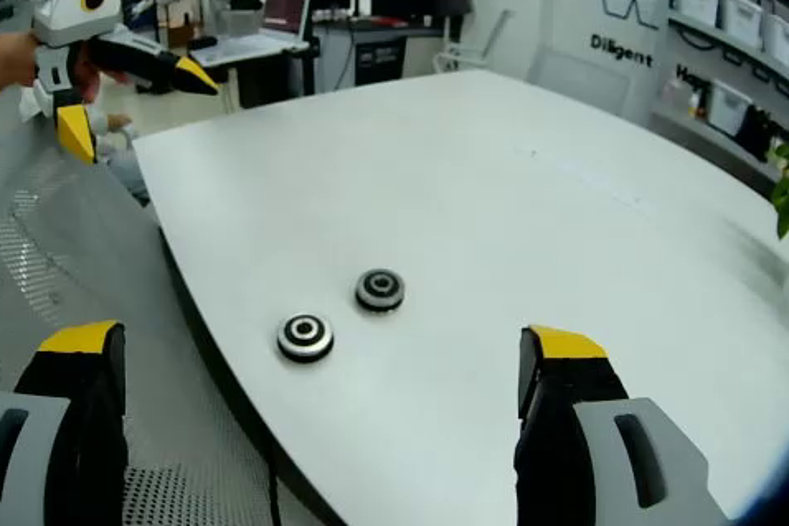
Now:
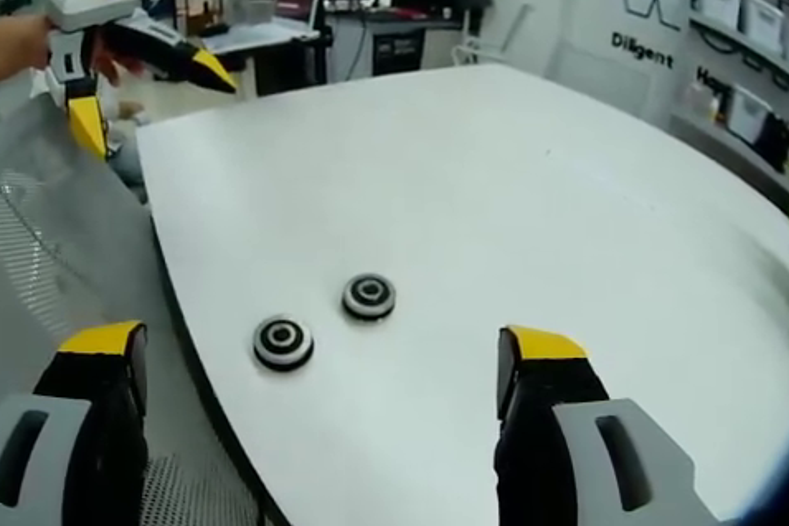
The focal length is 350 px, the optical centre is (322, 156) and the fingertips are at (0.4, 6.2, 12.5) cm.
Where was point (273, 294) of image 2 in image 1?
[289, 290]
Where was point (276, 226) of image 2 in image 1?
[284, 228]
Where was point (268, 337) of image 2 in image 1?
[291, 331]
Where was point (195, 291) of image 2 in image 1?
[212, 290]
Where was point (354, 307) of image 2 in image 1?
[367, 300]
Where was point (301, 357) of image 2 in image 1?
[323, 349]
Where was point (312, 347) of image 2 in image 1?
[333, 339]
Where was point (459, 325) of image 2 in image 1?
[471, 318]
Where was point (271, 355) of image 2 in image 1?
[295, 347]
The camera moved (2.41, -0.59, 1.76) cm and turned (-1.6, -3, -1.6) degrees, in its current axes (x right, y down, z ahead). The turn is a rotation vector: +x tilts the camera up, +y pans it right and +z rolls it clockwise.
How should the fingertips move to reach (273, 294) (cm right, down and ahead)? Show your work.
In image 1: (289, 290)
Lens distortion: small
With the camera's turn undone = (289, 290) rotated by (1.6, 3, 1.6) degrees = (304, 278)
Disparity in x = 304 - 273 = 31 px
Pixels from centre = 304 - 322 = -18 px
Depth = (focal length · move right - pixels from centre · move ahead) / disparity = (350 · 2.41 - (-18) · 1.76) / 31 = (843.5 - (-31.68)) / 31 = 875.18 / 31 = 28.2 cm
Right of the camera ≈ -4.3 cm
Down from the camera ≈ 11.9 cm
From the fingertips = (right, down, depth) - fingertips = (-4.3, 11.9, 28.2) - (0.4, 6.2, 12.5) = (-4.7, 5.7, 15.7) cm
Would closing now pinch that exact spot? no
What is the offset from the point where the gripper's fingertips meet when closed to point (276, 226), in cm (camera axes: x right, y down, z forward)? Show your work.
In image 1: (284, 228)
Lens distortion: small
With the camera's turn undone = (284, 228) rotated by (1.6, 3, 1.6) degrees = (301, 217)
Disparity in x = 301 - 276 = 25 px
Pixels from centre = 301 - 322 = -21 px
Depth = (focal length · move right - pixels from centre · move ahead) / disparity = (350 · 2.41 - (-21) · 1.76) / 25 = (843.5 - (-36.96)) / 25 = 880.46 / 25 = 35.2 cm
Right of the camera ≈ -4.8 cm
Down from the camera ≈ 7.2 cm
From the fingertips = (right, down, depth) - fingertips = (-4.8, 7.2, 35.2) - (0.4, 6.2, 12.5) = (-5.2, 1.0, 22.7) cm
Would closing now pinch that exact spot? no
